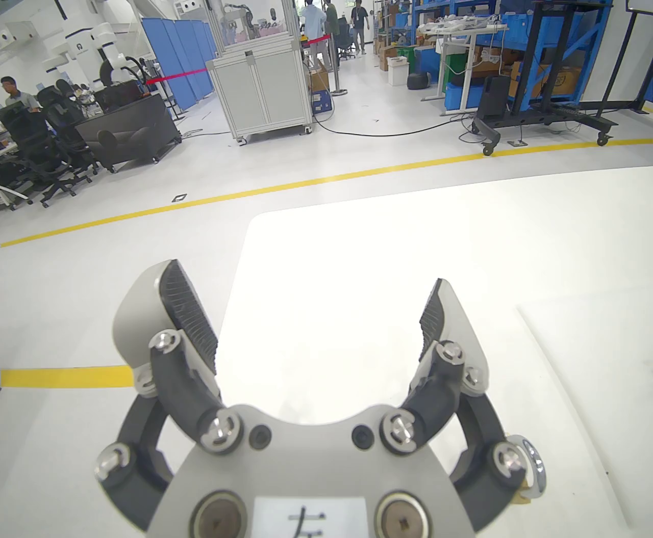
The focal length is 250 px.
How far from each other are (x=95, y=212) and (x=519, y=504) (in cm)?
344.6

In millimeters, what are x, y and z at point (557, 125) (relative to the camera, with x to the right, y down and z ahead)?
(2159, -1299, 2000)

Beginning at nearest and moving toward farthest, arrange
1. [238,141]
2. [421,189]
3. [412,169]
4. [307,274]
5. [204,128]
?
[307,274]
[421,189]
[412,169]
[238,141]
[204,128]

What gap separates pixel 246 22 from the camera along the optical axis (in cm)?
223.9

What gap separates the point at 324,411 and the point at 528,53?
104.87 inches

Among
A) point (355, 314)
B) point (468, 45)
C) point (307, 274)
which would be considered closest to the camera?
point (355, 314)

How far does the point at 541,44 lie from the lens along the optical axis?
1.689 m

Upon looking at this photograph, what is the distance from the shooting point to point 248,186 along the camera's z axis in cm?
216.7

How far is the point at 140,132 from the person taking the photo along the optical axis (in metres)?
2.978

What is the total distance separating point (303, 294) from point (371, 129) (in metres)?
2.787

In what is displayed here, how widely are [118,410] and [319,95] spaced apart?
146.91 inches

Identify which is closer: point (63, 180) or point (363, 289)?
point (363, 289)

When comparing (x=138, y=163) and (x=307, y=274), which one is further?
(x=138, y=163)

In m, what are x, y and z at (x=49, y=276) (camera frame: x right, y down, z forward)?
(-2.049, 0.059, 1.724)

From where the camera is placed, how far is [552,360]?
226 mm

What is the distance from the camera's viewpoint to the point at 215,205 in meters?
2.043

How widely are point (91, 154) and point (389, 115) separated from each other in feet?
13.436

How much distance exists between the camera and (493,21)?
1977 millimetres

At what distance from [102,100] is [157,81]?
2395 millimetres

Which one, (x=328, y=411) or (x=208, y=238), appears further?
(x=208, y=238)

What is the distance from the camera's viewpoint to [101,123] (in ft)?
9.329

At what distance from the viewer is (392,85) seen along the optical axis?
3811 mm

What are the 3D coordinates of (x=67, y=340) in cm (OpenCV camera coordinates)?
(-141.4, 40.3, 128.3)
